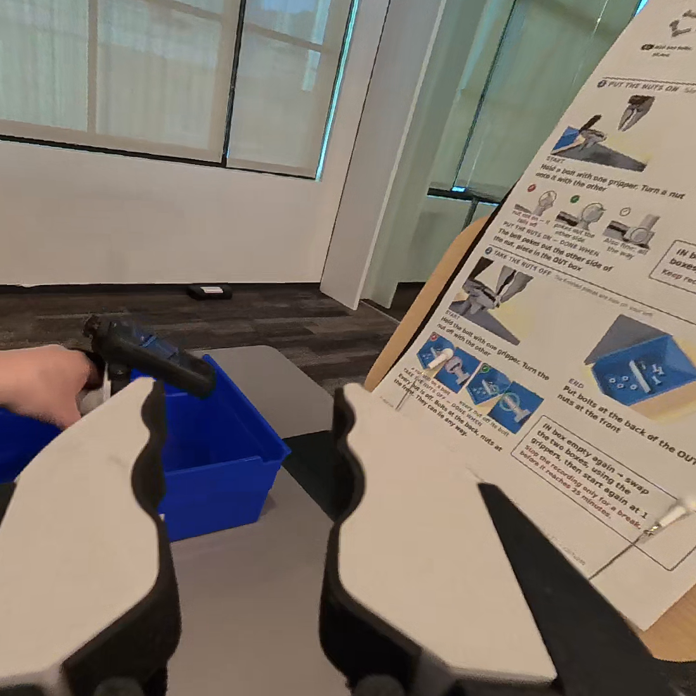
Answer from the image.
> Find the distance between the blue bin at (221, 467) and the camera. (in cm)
Around 43.8 cm.
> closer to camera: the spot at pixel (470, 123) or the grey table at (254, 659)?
The grey table at (254, 659) is closer to the camera.
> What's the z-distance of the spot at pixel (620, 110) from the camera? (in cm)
Estimated at 47.4 cm.
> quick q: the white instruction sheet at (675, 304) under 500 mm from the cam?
yes
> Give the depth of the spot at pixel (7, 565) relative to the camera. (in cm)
The spot at pixel (7, 565) sits about 6.4 cm away.
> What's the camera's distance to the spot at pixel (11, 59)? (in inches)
The camera is 89.7 in from the spot at pixel (11, 59).
